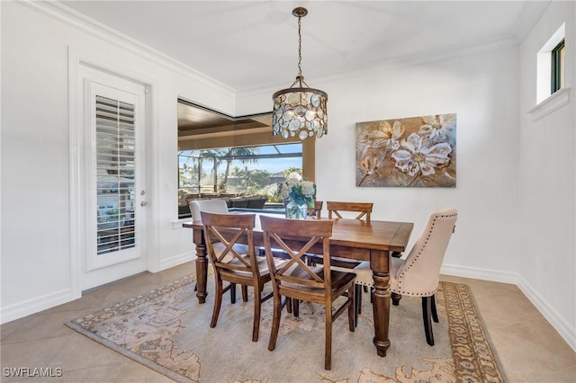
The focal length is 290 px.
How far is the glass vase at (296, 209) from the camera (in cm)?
252.1
